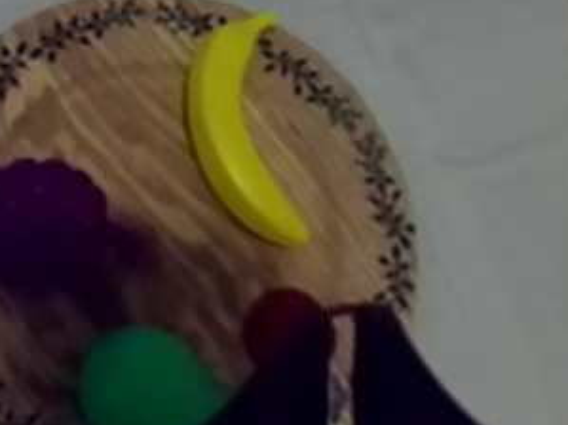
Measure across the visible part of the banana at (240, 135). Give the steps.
True size ≈ 12.5 cm
Opposite edges: (225, 25), (255, 233)
Size in pixels = √((255 − 225)² + (233 − 25)²) = 210 px
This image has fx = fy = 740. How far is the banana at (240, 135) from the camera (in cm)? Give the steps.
Depth = focal length × true size ÷ size in pixels = 740 × 12.5 ÷ 210 = 44.0 cm
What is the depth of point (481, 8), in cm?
54.7
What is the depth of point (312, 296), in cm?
39.3
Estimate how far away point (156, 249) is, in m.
0.400
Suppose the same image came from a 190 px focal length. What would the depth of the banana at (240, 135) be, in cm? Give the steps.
Depth = focal length × true size ÷ size in pixels = 190 × 12.5 ÷ 210 = 11.3 cm
